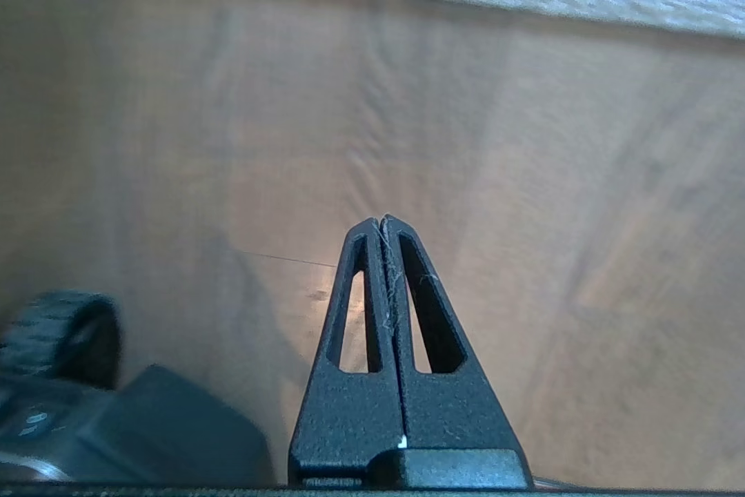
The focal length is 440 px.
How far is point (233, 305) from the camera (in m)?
0.53
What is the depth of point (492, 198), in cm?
43.9
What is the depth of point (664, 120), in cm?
39.5
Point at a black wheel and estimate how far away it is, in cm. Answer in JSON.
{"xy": [58, 342], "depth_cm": 43.8}
